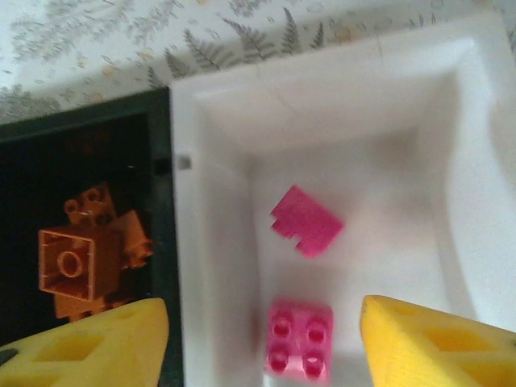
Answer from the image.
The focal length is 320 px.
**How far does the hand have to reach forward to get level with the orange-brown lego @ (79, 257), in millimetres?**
~56 mm

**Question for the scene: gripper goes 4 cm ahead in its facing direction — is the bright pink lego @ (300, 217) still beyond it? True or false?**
true

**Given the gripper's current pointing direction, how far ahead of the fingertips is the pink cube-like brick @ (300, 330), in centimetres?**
~3.5 cm

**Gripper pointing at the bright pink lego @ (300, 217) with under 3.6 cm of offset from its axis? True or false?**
true

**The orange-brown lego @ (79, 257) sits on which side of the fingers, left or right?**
left

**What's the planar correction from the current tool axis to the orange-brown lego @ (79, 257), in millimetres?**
left by 89 mm and down by 21 mm

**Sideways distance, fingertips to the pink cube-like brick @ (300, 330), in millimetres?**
right by 17 mm

